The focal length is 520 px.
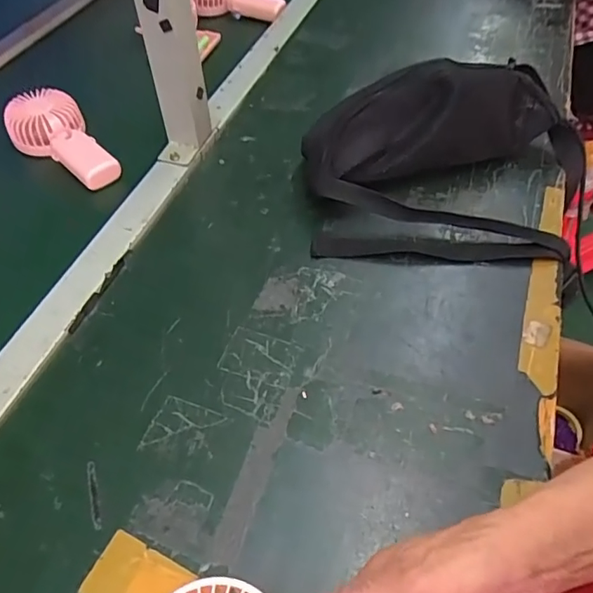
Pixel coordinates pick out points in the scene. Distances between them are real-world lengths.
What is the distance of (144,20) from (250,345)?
331mm

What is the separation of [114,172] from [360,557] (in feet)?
1.525

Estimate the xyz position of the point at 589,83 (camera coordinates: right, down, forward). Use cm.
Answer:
(53.0, -38.5, 96.6)

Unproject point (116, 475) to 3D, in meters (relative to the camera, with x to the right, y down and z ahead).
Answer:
(-0.131, 0.130, 0.371)

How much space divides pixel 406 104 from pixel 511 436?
1.100 ft

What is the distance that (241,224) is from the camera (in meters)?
0.543

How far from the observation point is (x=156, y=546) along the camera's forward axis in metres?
0.339

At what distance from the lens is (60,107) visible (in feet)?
2.023

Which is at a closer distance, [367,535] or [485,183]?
[367,535]

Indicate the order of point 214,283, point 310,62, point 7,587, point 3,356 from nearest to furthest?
point 7,587 → point 3,356 → point 214,283 → point 310,62

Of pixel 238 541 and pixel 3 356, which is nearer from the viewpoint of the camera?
pixel 238 541

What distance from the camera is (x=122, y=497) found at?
0.361m

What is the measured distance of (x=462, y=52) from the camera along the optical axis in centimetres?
75.6

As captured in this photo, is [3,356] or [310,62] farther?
[310,62]

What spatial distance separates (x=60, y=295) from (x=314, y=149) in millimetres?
286

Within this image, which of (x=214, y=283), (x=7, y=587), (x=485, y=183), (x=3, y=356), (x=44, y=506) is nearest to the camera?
(x=7, y=587)

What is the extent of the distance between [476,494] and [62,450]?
30.1 cm

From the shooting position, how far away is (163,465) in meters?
0.376

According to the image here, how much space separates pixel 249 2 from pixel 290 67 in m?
0.196

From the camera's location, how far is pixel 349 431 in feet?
1.268

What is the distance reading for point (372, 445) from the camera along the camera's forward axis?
1.241 ft

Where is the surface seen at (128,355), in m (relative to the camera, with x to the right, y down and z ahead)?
(-0.145, 0.051, 0.440)

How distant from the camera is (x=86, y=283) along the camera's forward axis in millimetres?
477
